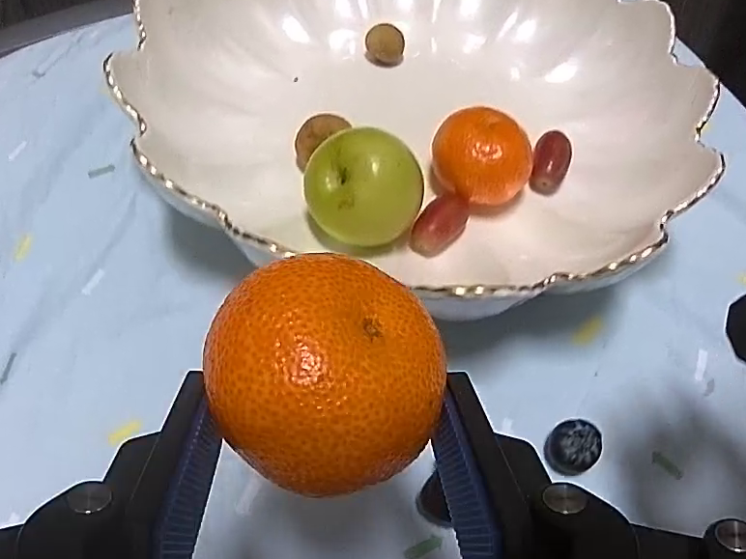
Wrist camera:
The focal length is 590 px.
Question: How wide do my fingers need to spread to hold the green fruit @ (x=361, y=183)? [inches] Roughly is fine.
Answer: 2 inches

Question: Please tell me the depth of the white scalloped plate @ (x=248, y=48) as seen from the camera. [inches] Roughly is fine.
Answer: 13 inches

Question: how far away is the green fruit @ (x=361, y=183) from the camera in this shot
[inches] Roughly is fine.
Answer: 9 inches

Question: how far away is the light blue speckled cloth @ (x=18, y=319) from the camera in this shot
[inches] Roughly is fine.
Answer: 9 inches

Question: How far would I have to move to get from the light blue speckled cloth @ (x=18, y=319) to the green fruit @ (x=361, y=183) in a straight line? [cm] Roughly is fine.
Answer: 16 centimeters

